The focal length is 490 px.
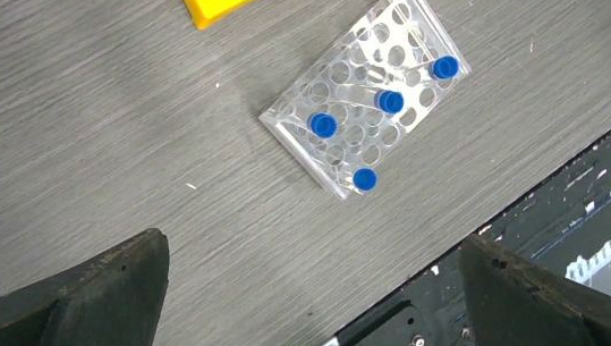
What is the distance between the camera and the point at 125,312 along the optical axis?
4.61 inches

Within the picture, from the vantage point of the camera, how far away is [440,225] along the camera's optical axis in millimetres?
411

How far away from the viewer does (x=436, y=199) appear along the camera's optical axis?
404 millimetres

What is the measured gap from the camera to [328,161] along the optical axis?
1.084 ft

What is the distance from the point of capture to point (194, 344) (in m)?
0.359

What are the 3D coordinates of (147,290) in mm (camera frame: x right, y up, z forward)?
(-42, -32, 132)

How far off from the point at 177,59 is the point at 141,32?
26mm

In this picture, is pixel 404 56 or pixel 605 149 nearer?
pixel 404 56

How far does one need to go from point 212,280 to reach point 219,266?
1.2 centimetres

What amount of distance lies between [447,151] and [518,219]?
10.6cm

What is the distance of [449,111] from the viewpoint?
390 millimetres

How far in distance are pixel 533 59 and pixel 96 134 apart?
0.344 metres

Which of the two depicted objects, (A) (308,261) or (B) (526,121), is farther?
(B) (526,121)

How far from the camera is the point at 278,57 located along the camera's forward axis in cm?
33.5

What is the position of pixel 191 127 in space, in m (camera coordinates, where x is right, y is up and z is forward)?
(-0.075, 0.030, 0.325)

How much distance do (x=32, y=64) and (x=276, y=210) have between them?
17.9cm

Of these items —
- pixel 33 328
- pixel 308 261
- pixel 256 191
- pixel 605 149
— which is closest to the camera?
pixel 33 328

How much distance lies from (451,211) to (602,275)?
0.694 feet

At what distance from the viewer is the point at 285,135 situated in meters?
0.308

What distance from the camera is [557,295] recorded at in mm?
91

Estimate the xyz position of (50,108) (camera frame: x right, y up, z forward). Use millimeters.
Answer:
(-152, 38, 296)

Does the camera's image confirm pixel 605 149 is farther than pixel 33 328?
Yes

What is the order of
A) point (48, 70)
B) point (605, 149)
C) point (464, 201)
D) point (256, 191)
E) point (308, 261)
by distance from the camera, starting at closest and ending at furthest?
1. point (48, 70)
2. point (256, 191)
3. point (308, 261)
4. point (464, 201)
5. point (605, 149)
